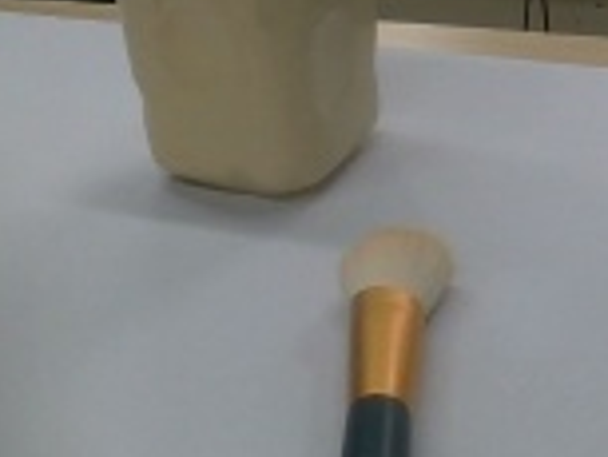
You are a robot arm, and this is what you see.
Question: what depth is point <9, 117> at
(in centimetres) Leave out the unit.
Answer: 44.9

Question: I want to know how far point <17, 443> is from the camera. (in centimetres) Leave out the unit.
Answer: 23.9

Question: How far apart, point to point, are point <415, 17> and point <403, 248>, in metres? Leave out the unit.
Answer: 1.426

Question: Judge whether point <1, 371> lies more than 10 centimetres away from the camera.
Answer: Yes

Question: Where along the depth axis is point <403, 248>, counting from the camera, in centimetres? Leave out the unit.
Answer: 26.8

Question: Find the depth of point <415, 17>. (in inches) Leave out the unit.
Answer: 64.0

